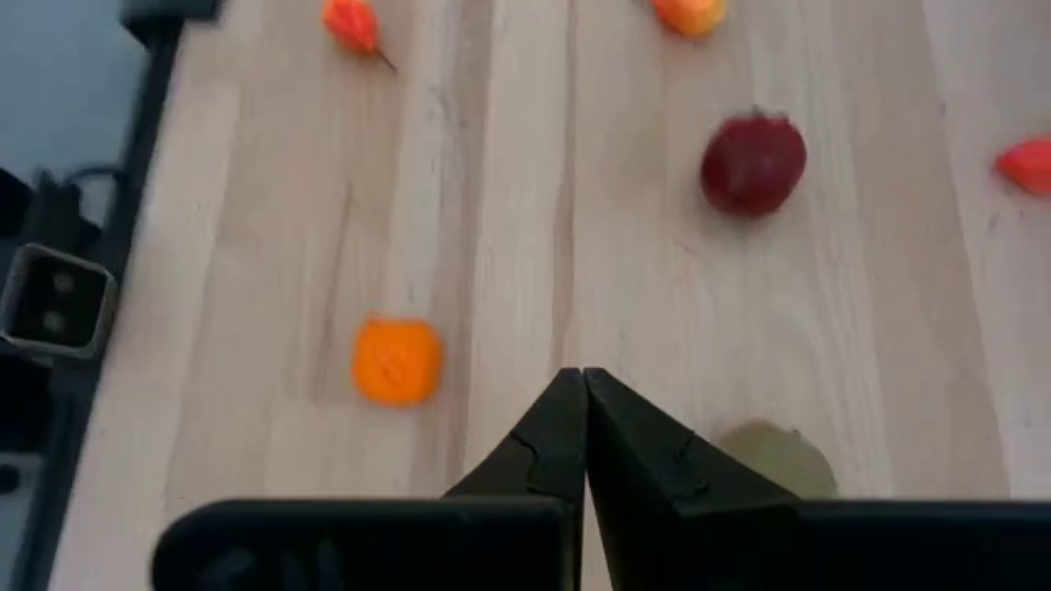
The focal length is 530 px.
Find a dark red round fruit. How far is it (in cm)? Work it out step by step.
Position in the image: (752, 164)
Edge pixels: (729, 212), (777, 116)
Size in pixels = √((777 − 729)² + (212 − 116)²) = 107 px
True size ≈ 4.5 cm
Depth = focal length × true size / size in pixels = 530 × 4.5 / 107 = 22.3 cm
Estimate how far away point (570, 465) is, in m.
0.065
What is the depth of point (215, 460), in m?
0.245
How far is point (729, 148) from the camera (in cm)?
23.1
